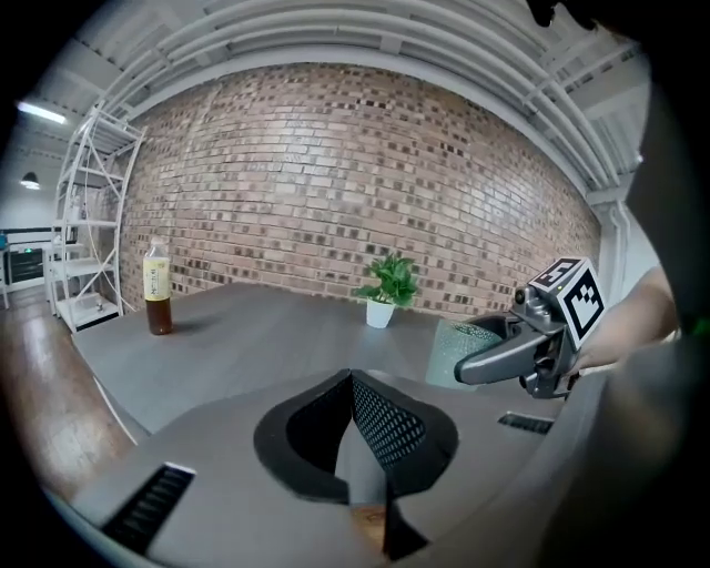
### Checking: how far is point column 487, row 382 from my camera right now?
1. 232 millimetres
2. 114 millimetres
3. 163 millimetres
2. 114 millimetres

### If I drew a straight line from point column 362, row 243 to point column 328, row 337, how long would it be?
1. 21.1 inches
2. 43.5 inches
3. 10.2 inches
1. 21.1 inches

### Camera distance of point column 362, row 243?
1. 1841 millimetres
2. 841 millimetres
2. 841 millimetres

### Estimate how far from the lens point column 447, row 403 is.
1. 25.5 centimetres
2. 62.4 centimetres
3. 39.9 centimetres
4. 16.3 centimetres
1. 25.5 centimetres

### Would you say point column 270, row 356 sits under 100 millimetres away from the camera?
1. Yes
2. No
2. No

